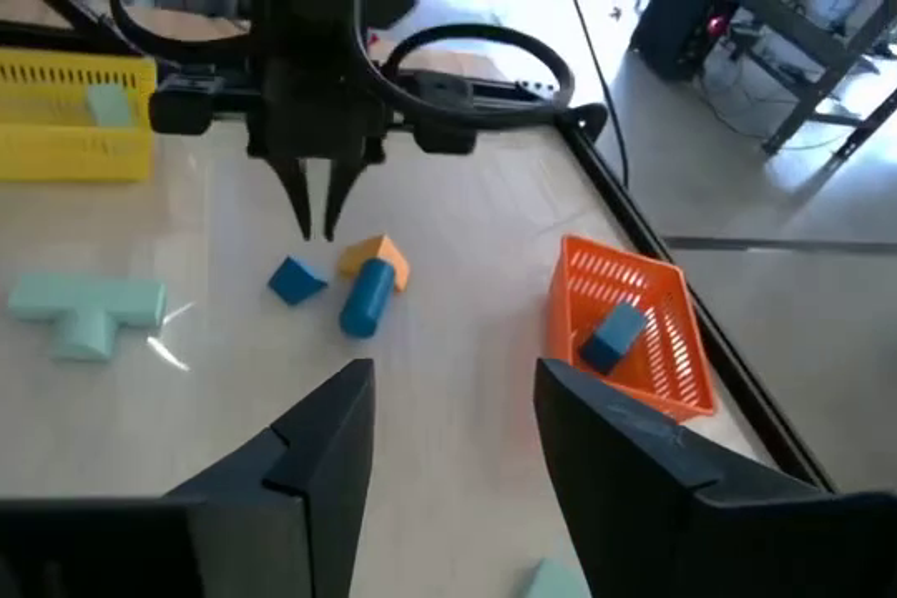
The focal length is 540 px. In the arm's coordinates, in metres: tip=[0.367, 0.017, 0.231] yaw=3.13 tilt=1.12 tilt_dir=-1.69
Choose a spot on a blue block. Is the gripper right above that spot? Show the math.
Blue block: at (610, 338)
Spot straight below the gripper: below the image
Offset right in the image ~ 0.188 m
Offset up in the image ~ 0.202 m
Image right, in the arm's axes = (cos(yaw), sin(yaw)) = (cos(3.13), sin(3.13)) = (-1.000, 0.012)
Image up, in the arm's axes = (-sin(yaw), cos(yaw)) = (-0.012, -1.000)
Move = offset right * image right + offset up * image up = 0.188 * (-1.000, 0.012) + 0.202 * (-0.012, -1.000) = (-0.190, -0.200) m
Goal = tip + move = (0.367, 0.017) + (-0.190, -0.200) = (0.177, -0.183) m
Distance to move = sqrt((-0.190)**2 + (-0.200)**2) = 0.276 m
Lined up (within 0.02 m)? 0.276 >= 0.02, so no
